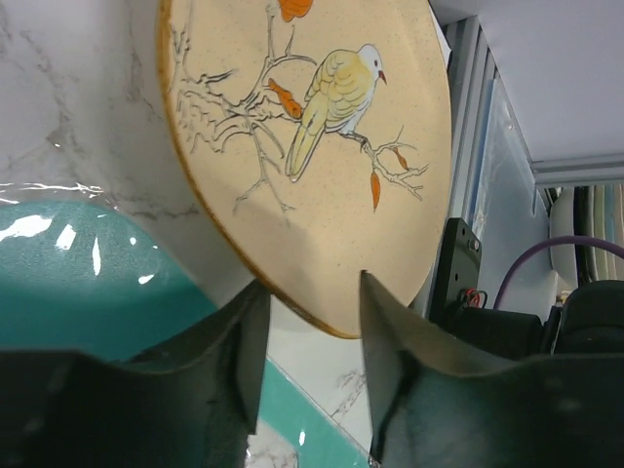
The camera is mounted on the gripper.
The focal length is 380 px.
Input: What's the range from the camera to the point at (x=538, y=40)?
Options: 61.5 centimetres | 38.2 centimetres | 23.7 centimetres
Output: 38.2 centimetres
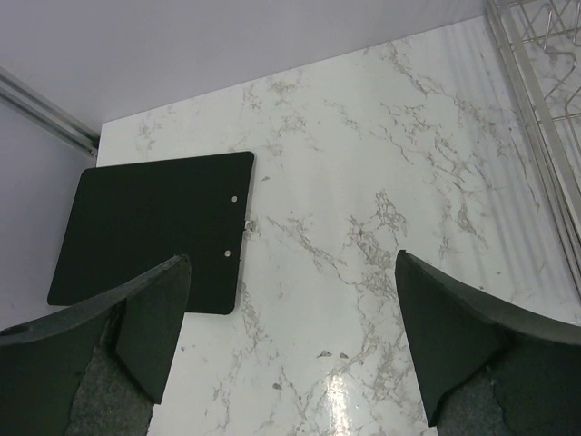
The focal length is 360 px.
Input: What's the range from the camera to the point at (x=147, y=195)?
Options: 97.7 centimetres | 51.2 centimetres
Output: 51.2 centimetres
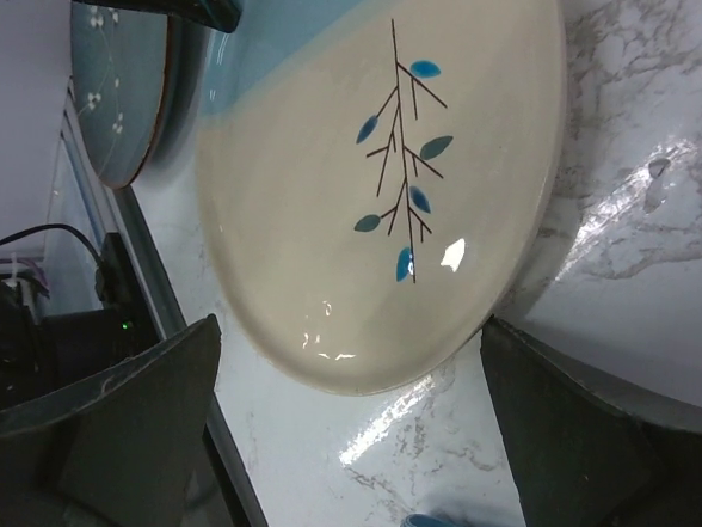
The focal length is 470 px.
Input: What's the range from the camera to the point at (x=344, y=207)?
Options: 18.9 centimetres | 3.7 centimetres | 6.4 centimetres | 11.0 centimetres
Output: 18.9 centimetres
